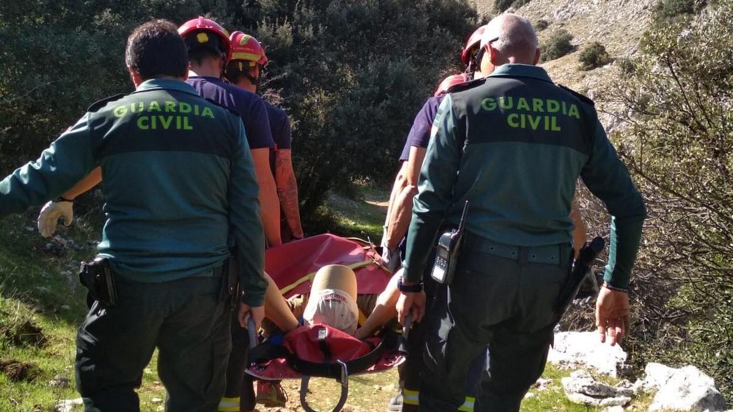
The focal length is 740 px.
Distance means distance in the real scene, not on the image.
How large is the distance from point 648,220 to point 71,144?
5.99 m

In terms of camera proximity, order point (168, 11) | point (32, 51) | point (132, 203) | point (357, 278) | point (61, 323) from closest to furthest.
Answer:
point (132, 203), point (357, 278), point (61, 323), point (32, 51), point (168, 11)

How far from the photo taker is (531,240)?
2949 millimetres

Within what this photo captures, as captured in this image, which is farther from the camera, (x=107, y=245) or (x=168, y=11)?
(x=168, y=11)

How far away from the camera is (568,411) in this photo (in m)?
5.15

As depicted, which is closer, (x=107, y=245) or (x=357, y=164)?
(x=107, y=245)

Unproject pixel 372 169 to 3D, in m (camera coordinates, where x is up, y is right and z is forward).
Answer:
(0.79, 0.13, 16.12)

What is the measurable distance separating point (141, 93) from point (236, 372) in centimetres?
150

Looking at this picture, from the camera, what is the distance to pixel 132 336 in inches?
109

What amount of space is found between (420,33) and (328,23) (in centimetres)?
272

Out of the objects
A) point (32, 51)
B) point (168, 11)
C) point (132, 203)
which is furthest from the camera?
point (168, 11)

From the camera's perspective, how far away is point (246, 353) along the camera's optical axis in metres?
3.63

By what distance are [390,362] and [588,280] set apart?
1.16 m

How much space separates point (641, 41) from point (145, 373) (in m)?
6.36

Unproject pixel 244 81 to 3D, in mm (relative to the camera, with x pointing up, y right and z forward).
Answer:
(725, -709, 4281)

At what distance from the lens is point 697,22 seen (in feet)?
28.0

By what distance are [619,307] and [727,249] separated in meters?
4.02

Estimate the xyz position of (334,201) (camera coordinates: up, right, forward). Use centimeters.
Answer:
(13, -99, 2264)

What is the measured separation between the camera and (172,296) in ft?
9.12

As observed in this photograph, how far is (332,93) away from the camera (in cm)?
1625

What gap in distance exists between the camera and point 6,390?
178 inches

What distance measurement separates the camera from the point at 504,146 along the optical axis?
2914 millimetres
